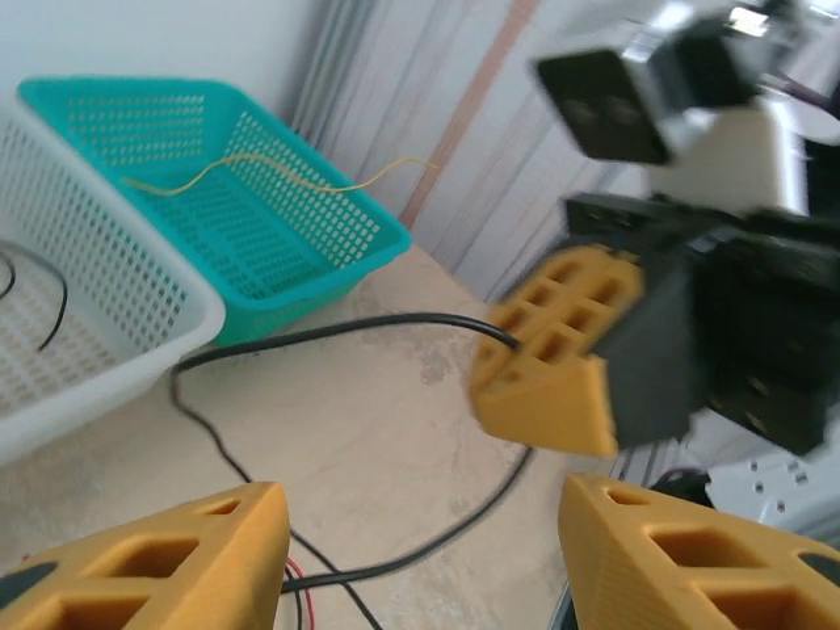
### Hey, is the white basket near (141, 309) within 20 cm of your fingertips right now?
Options: No | Yes
No

